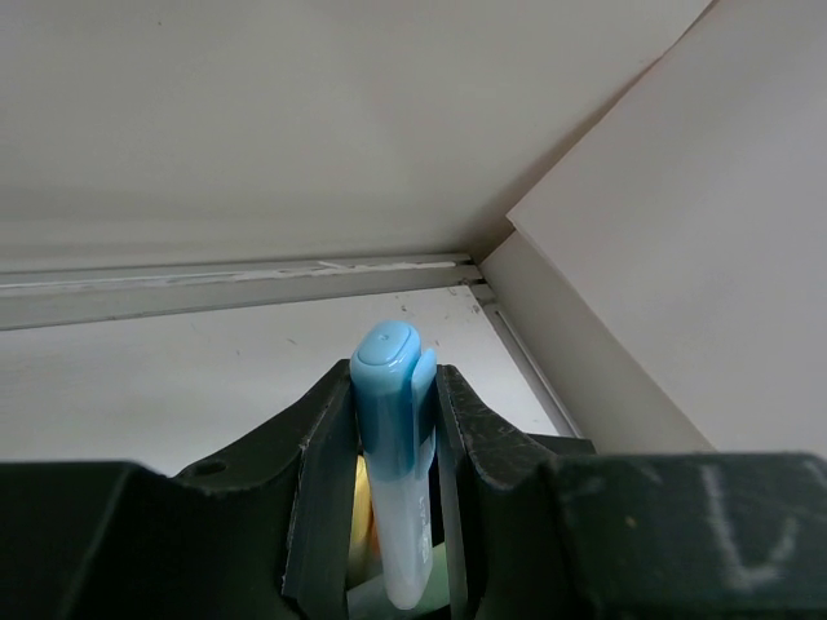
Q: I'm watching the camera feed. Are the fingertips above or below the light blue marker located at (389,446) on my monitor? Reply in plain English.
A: The fingertips appear above the light blue marker located at (389,446) in the image.
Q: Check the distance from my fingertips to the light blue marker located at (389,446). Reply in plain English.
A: 2.5 centimetres away.
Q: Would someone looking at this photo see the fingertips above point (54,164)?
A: No.
